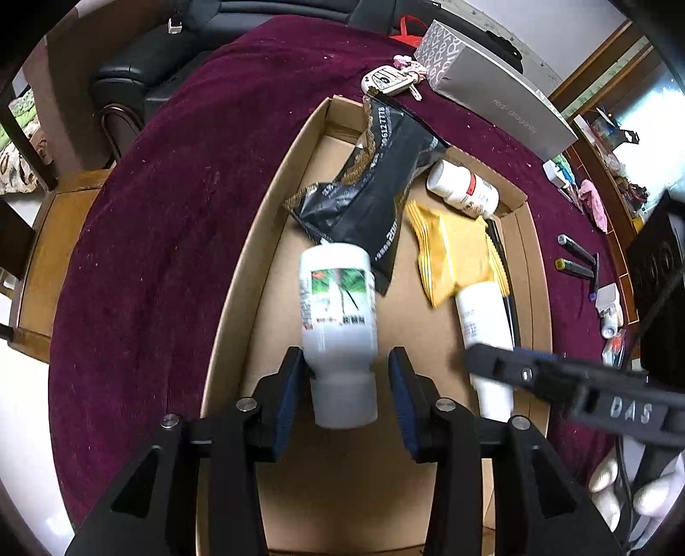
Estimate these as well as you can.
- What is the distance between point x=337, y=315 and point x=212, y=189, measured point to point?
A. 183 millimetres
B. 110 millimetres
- B
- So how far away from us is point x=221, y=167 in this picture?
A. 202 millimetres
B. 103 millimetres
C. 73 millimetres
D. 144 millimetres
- D
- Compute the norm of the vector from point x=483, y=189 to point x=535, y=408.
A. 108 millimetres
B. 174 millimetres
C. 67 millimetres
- B
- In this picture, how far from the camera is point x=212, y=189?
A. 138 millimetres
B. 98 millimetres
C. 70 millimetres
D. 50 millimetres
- A
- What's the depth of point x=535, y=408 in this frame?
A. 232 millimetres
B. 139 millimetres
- B
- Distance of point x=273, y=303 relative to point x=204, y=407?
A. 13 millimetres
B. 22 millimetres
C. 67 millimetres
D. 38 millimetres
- C
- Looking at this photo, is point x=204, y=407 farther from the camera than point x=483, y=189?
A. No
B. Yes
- A
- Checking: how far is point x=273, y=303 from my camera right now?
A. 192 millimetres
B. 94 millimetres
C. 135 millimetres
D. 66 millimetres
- C
